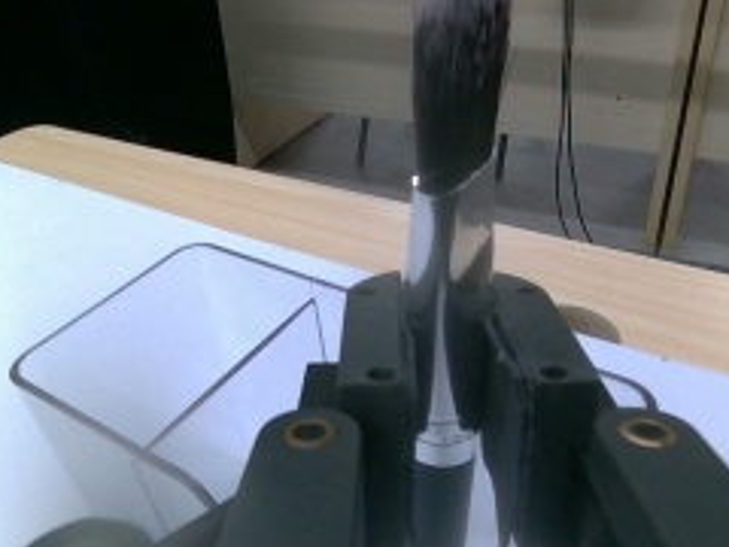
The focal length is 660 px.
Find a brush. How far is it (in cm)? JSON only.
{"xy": [463, 7], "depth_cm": 7.4}
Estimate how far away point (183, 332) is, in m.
0.176
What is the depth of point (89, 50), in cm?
137.8
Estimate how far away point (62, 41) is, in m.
1.377
